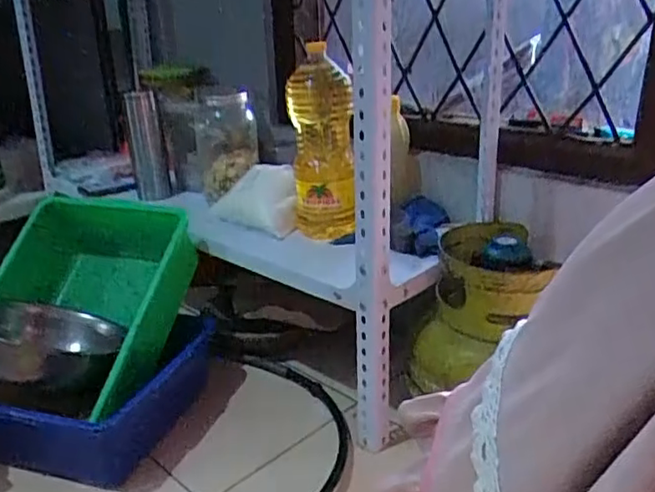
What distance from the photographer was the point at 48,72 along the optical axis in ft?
4.465

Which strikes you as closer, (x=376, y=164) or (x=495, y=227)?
(x=376, y=164)

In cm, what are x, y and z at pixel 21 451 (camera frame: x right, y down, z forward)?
(-42.8, 28.7, 86.1)

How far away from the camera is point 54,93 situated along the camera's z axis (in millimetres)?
1392

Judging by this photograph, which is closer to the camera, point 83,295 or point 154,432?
point 154,432

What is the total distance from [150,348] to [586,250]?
838 millimetres

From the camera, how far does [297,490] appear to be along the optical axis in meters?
0.838

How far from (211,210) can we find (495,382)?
0.843 meters

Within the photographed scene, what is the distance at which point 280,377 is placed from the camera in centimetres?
106.8

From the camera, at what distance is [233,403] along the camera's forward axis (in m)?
0.963

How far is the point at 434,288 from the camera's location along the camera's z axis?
0.867m

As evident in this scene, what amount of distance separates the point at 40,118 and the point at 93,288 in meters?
0.547

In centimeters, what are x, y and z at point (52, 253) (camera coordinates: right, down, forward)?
(-47.8, 1.4, 107.0)

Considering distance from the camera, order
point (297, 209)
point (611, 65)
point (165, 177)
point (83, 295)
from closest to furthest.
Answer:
point (611, 65) → point (297, 209) → point (83, 295) → point (165, 177)

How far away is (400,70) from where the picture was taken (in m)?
0.938

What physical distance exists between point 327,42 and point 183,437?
0.614 m

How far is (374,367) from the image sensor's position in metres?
0.851

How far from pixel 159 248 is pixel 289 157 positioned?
32.7 centimetres

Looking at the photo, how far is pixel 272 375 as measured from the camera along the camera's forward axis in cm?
106.7

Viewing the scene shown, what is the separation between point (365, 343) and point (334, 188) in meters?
0.251

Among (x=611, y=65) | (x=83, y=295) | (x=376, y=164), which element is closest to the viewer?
(x=376, y=164)

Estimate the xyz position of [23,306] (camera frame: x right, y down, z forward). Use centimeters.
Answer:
(-49.3, 9.8, 99.9)

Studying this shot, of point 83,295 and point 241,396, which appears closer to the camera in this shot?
point 241,396
